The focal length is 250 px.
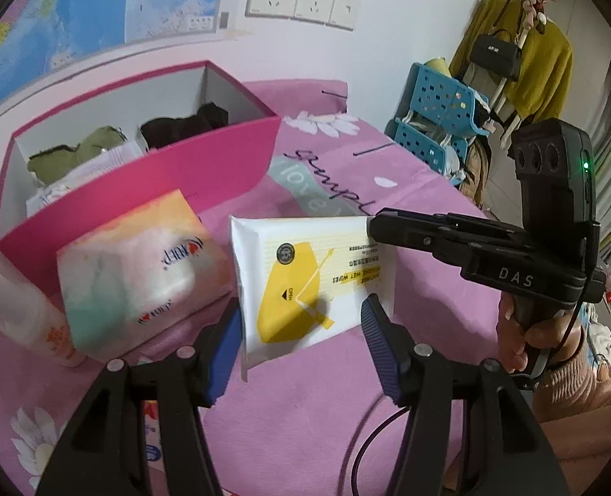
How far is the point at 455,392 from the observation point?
0.061 metres

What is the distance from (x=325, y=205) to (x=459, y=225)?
0.501 feet

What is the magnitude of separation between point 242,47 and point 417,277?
407 mm

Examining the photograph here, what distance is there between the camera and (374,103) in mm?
616

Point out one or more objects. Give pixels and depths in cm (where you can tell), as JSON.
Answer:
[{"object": "pastel tissue pack", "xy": [142, 269], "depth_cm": 13.5}, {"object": "pink box", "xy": [191, 168], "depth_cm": 18.1}, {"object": "black cloth", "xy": [187, 123], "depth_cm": 19.8}, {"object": "green cloth", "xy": [81, 155]}, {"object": "pink bedsheet", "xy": [313, 391], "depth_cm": 16.7}]

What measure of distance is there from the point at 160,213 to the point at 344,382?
7.54 inches

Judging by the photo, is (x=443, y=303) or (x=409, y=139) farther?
(x=409, y=139)

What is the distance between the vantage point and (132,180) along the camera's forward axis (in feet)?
0.477

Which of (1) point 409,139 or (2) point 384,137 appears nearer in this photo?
(2) point 384,137

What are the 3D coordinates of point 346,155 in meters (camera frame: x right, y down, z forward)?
(0.061, -0.137, 0.352)

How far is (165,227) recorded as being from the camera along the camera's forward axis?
0.514 feet

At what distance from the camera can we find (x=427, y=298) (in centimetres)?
23.8

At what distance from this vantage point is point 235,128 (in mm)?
181

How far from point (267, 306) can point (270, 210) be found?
0.159 m

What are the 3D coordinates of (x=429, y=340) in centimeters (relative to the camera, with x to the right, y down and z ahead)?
(12.0, 9.0, 21.0)

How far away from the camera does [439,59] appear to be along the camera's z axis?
0.510m

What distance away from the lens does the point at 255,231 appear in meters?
0.109

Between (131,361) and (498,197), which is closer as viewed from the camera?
(131,361)
